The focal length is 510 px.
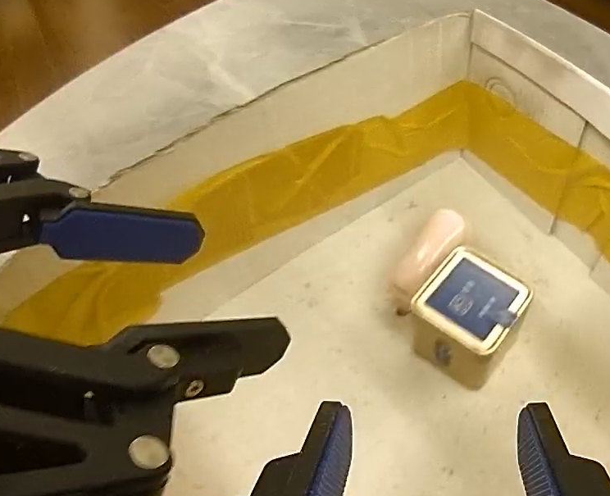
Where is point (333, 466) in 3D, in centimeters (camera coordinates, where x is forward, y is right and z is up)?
(9.9, 0.4, -4.5)

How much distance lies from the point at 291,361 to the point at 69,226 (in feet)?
0.56

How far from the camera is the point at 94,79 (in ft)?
1.72

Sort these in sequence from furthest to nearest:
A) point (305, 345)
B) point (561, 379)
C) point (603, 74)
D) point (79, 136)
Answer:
point (79, 136), point (603, 74), point (305, 345), point (561, 379)

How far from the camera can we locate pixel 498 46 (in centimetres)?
24.9

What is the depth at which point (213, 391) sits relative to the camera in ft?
0.40

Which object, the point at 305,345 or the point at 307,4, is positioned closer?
the point at 305,345

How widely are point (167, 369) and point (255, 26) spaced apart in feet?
1.61

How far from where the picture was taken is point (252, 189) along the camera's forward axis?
26.5cm

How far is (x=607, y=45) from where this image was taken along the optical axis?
0.42 metres

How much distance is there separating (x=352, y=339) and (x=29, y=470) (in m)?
0.23

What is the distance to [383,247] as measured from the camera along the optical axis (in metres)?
0.32

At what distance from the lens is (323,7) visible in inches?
20.43

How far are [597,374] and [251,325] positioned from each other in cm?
21.0

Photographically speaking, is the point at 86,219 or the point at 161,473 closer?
the point at 161,473

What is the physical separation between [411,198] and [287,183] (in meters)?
0.10

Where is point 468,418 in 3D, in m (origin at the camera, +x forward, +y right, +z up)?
(0.245, 0.084, -0.090)

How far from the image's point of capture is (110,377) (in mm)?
94

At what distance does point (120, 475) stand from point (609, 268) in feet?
0.91

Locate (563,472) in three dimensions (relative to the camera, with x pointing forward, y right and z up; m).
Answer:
(0.079, 0.047, -0.043)

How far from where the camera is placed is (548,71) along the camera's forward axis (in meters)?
0.23

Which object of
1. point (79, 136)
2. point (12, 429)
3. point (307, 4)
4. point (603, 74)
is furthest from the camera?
point (307, 4)
